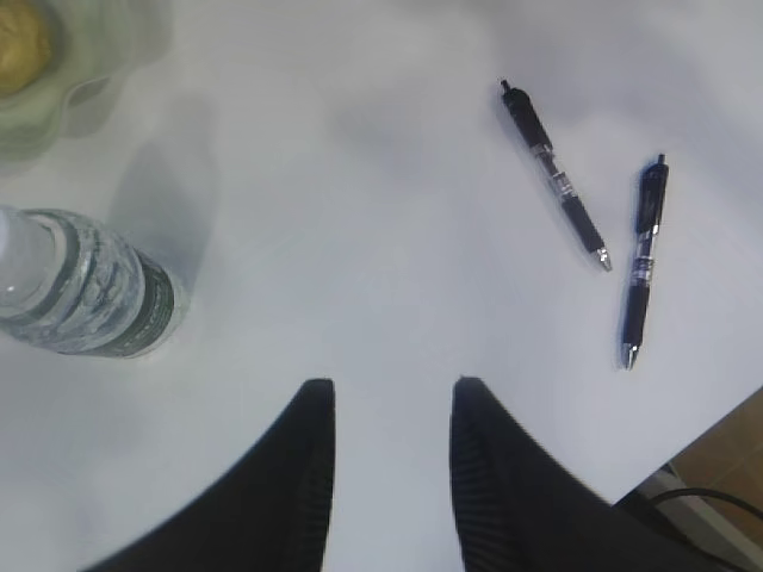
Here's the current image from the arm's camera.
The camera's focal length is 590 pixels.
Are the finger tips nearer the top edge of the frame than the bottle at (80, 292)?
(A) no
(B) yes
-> A
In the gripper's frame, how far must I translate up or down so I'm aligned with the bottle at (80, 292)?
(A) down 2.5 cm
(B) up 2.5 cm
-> A
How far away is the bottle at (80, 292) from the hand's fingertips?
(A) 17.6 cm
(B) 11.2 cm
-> A
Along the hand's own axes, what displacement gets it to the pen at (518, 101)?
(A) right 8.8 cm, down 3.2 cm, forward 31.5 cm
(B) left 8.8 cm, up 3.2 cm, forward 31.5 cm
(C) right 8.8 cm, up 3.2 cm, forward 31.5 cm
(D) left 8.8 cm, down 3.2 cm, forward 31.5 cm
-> C
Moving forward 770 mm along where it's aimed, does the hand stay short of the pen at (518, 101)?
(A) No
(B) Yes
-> A
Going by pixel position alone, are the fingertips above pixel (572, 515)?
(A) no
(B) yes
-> B
